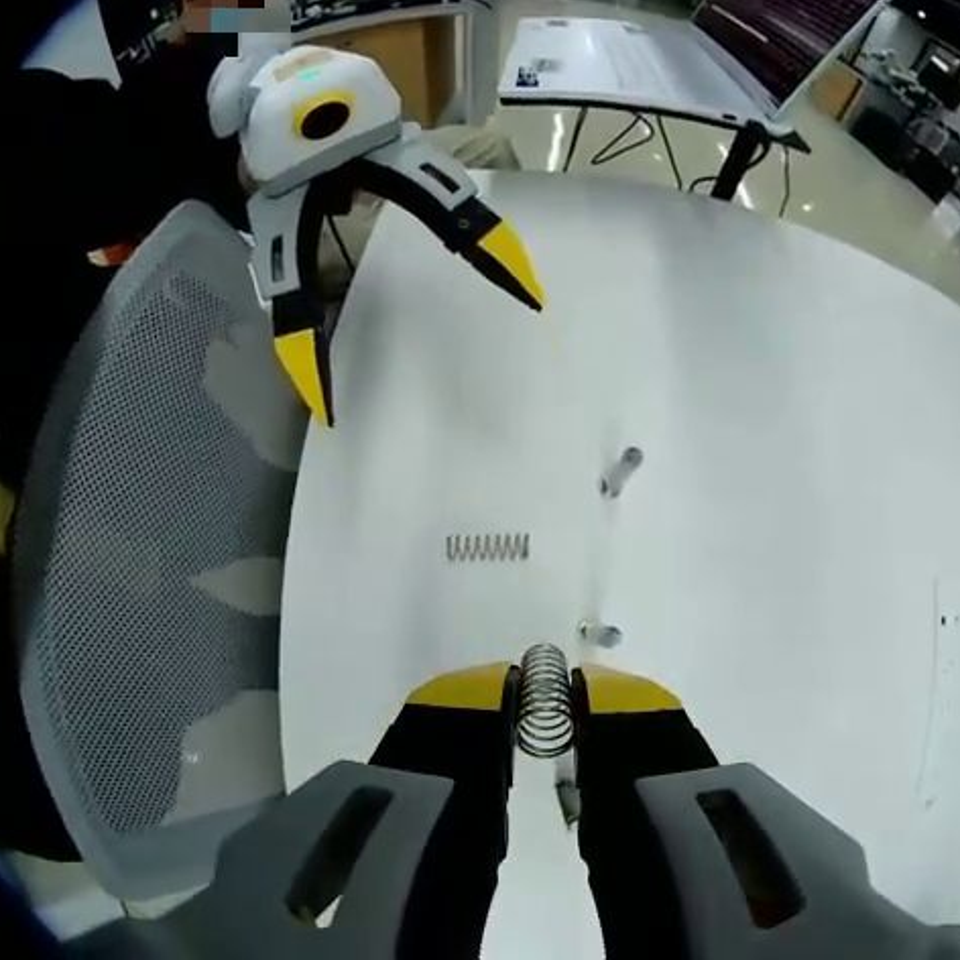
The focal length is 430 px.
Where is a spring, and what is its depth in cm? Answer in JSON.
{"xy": [489, 544], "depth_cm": 27.2}
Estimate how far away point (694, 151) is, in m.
1.760
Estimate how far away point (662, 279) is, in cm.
35.3
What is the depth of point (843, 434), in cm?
31.8
